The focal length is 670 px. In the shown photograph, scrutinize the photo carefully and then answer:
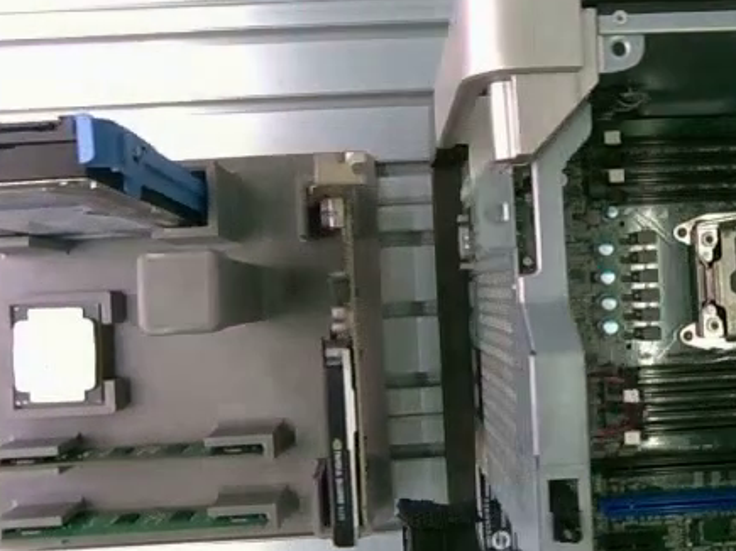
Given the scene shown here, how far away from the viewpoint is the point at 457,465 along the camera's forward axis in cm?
35.9

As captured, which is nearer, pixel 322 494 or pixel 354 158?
pixel 354 158

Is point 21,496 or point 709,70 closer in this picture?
point 709,70

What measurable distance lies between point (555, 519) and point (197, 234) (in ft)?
0.71

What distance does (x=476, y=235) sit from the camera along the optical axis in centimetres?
31.5

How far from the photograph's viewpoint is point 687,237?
1.151 feet

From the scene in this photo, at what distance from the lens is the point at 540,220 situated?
22.2 centimetres

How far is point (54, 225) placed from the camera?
1.030 feet

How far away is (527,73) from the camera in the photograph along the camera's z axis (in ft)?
0.69

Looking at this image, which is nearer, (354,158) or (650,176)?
(354,158)

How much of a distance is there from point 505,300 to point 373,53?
19.8cm

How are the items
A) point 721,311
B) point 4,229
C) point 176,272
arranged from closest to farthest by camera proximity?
point 176,272, point 4,229, point 721,311

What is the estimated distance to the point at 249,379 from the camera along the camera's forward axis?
36.9 centimetres

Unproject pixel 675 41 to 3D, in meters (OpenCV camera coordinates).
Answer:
(0.104, -0.079, 0.219)

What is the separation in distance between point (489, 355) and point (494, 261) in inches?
1.95

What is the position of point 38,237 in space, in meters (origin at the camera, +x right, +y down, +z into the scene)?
(-0.166, -0.019, 0.345)

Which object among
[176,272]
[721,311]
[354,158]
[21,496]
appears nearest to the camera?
[176,272]

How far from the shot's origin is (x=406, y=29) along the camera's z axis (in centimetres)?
38.2

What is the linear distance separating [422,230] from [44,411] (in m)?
0.23

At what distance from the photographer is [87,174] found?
22.6 centimetres

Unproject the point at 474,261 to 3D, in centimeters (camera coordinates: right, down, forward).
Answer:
(5.3, -0.7, 32.8)

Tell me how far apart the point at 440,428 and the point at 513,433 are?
0.14m

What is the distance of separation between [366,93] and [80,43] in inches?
6.54
